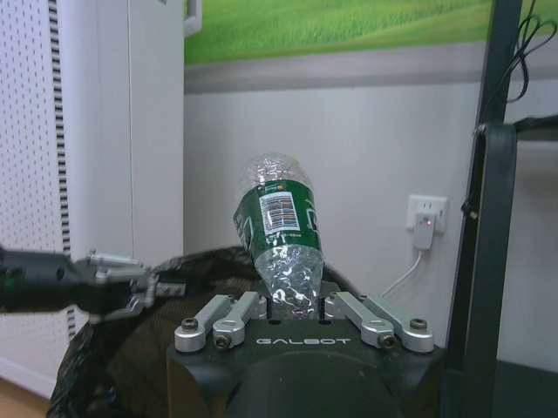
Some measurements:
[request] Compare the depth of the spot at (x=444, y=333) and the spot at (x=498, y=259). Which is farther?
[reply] The spot at (x=444, y=333) is the more distant one.
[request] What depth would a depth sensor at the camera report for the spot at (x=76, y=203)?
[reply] Maybe 0.54 meters.
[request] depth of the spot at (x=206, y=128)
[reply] The depth is 1.02 meters.
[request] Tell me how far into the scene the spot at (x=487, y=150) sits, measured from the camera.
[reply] Maybe 0.53 meters.
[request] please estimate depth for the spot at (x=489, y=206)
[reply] Estimated at 0.52 meters.
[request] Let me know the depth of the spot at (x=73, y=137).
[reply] 0.52 meters, roughly.
